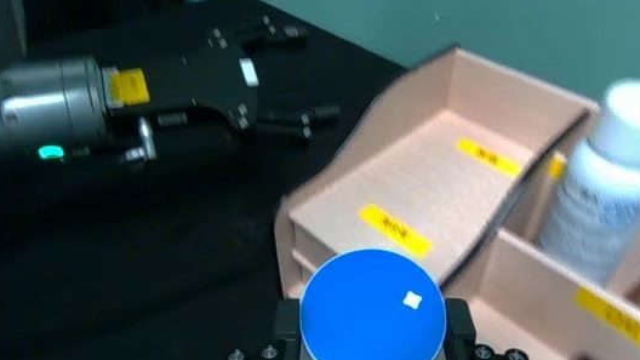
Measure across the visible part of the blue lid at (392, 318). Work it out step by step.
Physical size ≈ 4.6 cm
Opposite edges: (301, 318), (445, 318)
Size in the image = 445 - 301 = 144 px
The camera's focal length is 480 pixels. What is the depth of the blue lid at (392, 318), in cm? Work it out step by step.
Distance from the camera = focal length × physical size / size in the image = 480 × 4.6 / 144 = 15.3 cm
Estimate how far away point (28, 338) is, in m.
0.32
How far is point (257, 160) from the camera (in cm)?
47.1
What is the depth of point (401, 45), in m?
0.63
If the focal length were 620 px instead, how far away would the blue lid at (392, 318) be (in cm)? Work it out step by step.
Distance from the camera = focal length × physical size / size in the image = 620 × 4.6 / 144 = 19.8 cm
